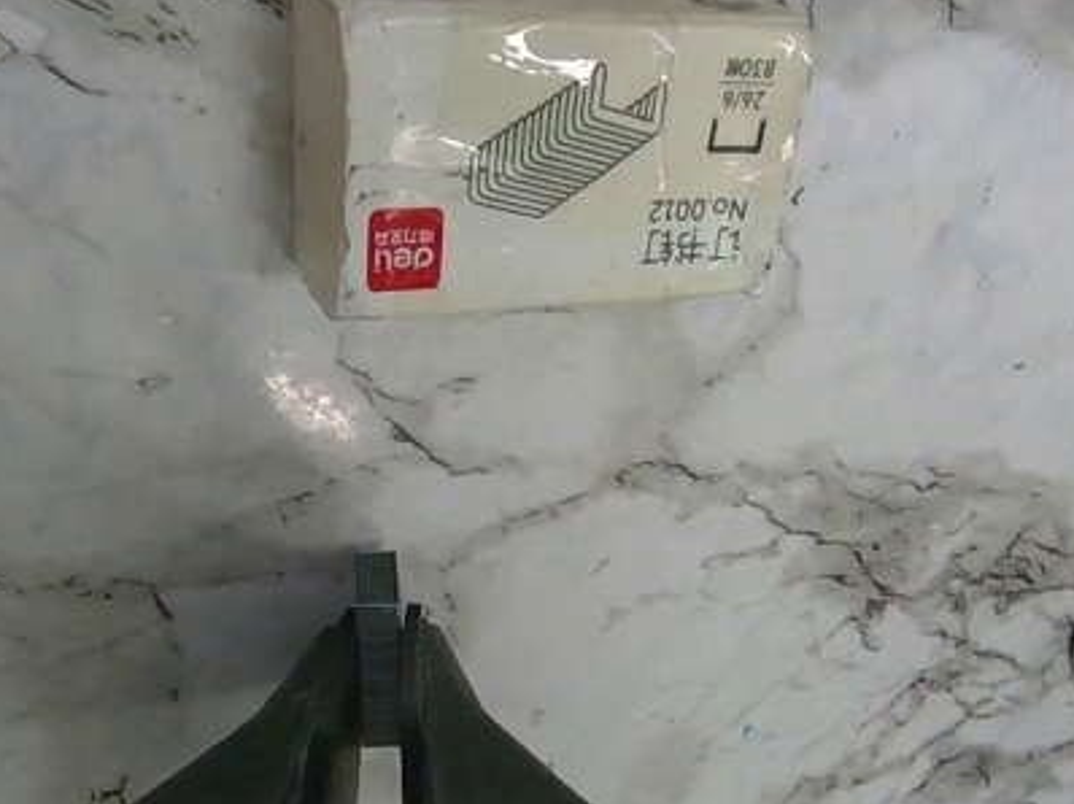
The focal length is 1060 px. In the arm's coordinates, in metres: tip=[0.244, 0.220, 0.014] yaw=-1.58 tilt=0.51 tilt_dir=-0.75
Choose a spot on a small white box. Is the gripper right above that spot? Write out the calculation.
Small white box: pixel (519, 141)
Spot straight below the gripper: (368, 633)
Error right in the image ≈ 0.012 m
Error up in the image ≈ 0.069 m
Image right, in the arm's axes = (cos(yaw), sin(yaw)) = (cos(-1.58), sin(-1.58)) = (-0.009, -1.000)
Image up, in the arm's axes = (-sin(yaw), cos(yaw)) = (1.000, -0.009)
Move = error right * image right + error up * image up = 0.012 * (-0.009, -1.000) + 0.069 * (1.000, -0.009) = (0.069, -0.013) m
New position = tip + move = (0.244, 0.220) + (0.069, -0.013) = (0.313, 0.207) m
Distance to move = sqrt(0.069^2 + (-0.013)^2) = 0.070 m
Lined up (within 0.02 m)? 0.070 >= 0.02, so no
